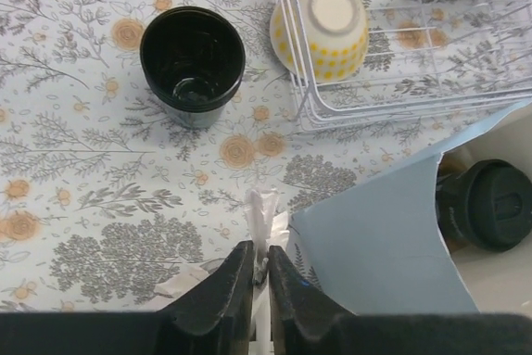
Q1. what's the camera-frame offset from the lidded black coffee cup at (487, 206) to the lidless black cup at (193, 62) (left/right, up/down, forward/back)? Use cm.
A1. left: 27.2 centimeters, up: 14.8 centimeters, forward: 5.0 centimeters

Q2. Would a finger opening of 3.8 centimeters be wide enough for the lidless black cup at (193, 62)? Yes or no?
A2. no

